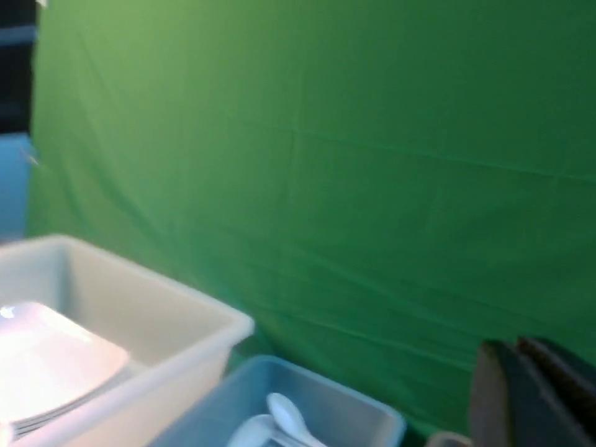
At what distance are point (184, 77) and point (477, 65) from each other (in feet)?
1.335

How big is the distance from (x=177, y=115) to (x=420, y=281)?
16.62 inches

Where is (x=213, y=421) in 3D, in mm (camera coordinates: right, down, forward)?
(-105, 247, 702)

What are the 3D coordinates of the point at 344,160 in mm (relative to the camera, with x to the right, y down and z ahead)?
(60, -81, 719)

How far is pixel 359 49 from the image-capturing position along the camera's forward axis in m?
0.683

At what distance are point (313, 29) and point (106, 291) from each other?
514 millimetres

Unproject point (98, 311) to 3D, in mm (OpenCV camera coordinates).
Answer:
(-322, 143, 918)

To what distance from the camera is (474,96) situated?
2.076ft

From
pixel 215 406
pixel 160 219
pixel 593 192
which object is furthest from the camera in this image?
pixel 160 219

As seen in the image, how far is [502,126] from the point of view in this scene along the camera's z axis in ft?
2.050

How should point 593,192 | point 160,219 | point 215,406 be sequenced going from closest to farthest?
point 593,192
point 215,406
point 160,219

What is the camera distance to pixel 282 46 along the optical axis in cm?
73.0

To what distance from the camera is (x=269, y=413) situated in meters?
0.803

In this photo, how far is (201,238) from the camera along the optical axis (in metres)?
0.849

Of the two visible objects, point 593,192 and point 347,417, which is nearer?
point 593,192

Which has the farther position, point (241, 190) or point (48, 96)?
point (48, 96)

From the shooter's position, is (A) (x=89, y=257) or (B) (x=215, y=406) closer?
(B) (x=215, y=406)

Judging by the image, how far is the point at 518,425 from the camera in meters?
0.081

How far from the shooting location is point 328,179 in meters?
0.735

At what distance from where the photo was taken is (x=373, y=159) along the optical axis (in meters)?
0.701

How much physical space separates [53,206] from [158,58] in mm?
351

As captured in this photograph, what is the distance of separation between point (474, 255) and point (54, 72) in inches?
28.61

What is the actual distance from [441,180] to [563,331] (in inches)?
8.64
